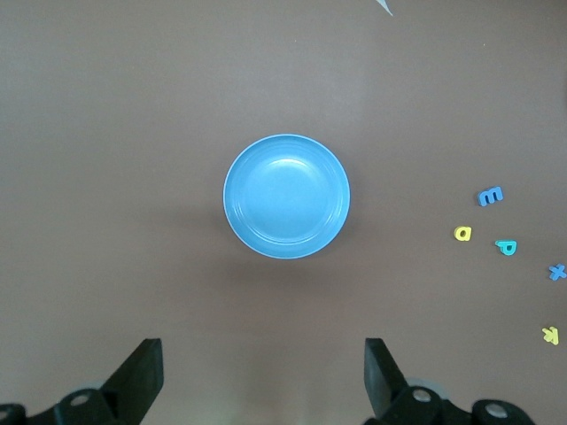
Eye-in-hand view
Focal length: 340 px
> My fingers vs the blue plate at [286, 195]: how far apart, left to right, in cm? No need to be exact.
Right 1 cm.
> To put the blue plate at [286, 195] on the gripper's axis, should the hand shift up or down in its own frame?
Up.
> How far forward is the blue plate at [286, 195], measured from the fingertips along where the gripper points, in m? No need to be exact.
0.39 m.
